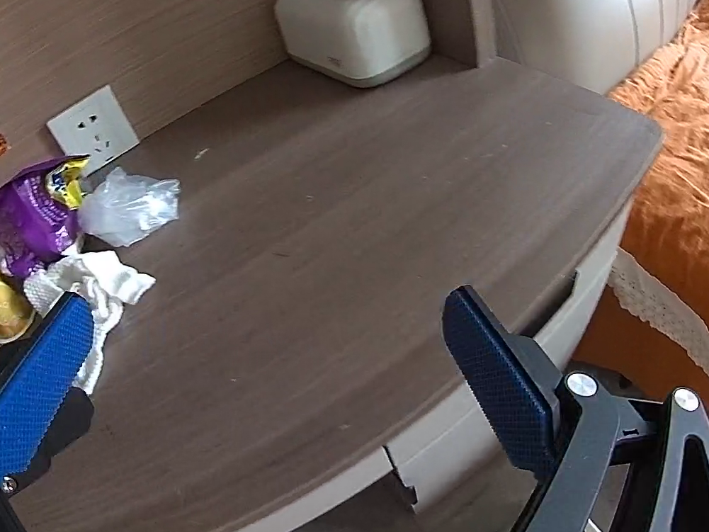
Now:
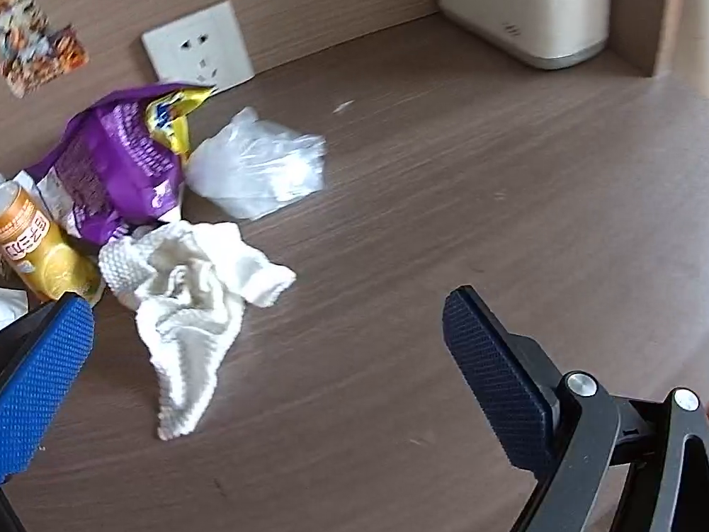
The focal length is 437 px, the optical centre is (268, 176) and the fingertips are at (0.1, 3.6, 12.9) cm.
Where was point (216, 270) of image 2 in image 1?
[99, 282]
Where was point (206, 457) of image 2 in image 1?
[99, 410]
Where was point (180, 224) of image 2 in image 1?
[75, 255]
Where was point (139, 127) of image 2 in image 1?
[43, 192]
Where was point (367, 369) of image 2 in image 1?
[200, 334]
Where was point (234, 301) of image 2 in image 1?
[114, 303]
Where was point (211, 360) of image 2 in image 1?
[97, 341]
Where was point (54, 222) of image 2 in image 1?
out of view
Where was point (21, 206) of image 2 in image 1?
out of view
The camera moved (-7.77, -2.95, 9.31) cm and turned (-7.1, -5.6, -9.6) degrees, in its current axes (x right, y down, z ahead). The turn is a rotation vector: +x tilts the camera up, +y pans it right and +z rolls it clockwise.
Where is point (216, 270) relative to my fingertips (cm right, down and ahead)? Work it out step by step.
Same point in image 1: (99, 282)
Lens distortion: too large to triangulate
Depth: about 22.6 cm
Right of the camera = (x - centre x) * depth / focal length = (216 - 268) * 22.6 / 437 = -2.7 cm
Down from the camera = (y - centre y) * depth / focal length = (270 - 176) * 22.6 / 437 = 4.9 cm
Offset = (right, down, depth) - fingertips = (-2.7, 4.9, 22.6) - (0.1, 3.6, 12.9) = (-2.8, 1.3, 9.7) cm
Between the fingers? no
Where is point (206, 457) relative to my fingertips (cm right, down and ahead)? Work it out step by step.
Same point in image 1: (99, 410)
Lens distortion: large, but it mostly cancels out here
Corrected for the turn = (99, 410) rotated by (7.1, 5.6, 9.6) degrees = (125, 313)
Parallax in y = 313 - 457 = -144 px
Pixels from centre = 313 - 176 = 137 px
Depth = (focal length * move down - pixels from centre * move ahead) / parallax = (437 * (-2.95) - 137 * 9.31) / (-144) = (-1289.15 - 1275.47) / (-144) = -2564.62 / (-144) = 17.8 cm
Right of the camera: about -3.0 cm
Down from the camera: about 13.6 cm
Offset = (right, down, depth) - fingertips = (-3.0, 13.6, 17.8) - (0.1, 3.6, 12.9) = (-3.1, 10.0, 4.9) cm
Between the fingers? no
